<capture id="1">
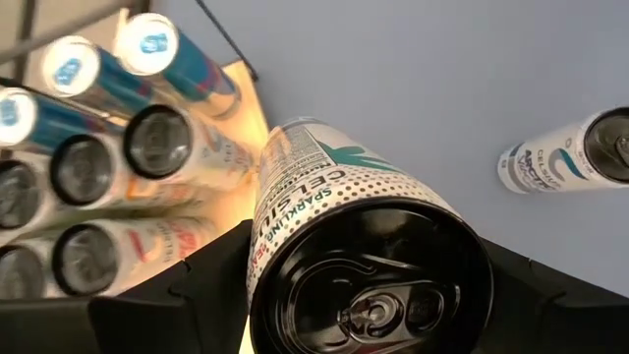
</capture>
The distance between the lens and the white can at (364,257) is 71mm.
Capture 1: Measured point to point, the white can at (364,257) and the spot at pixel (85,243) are 246mm apart.
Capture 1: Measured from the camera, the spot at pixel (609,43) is 377mm away.
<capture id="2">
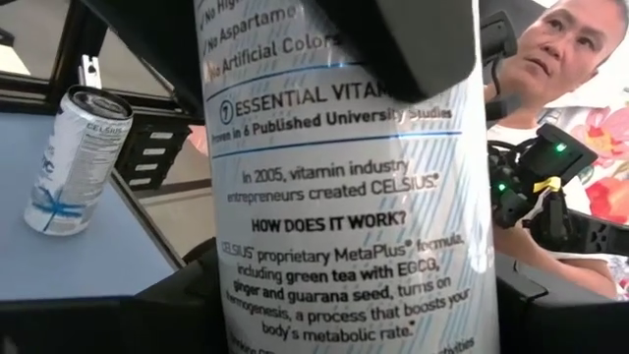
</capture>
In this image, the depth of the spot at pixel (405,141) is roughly 50mm.
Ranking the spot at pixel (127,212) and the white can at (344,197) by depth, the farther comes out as the spot at pixel (127,212).
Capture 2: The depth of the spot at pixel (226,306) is 60mm.
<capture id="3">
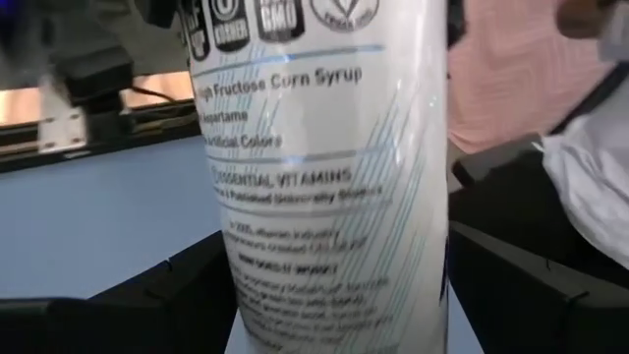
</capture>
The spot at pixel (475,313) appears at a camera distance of 87mm.
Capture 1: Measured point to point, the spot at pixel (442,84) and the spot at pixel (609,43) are 197mm apart.
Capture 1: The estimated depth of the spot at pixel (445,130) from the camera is 394mm.
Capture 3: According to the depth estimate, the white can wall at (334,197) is 64mm from the camera.
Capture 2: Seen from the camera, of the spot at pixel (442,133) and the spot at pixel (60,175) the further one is the spot at pixel (60,175).
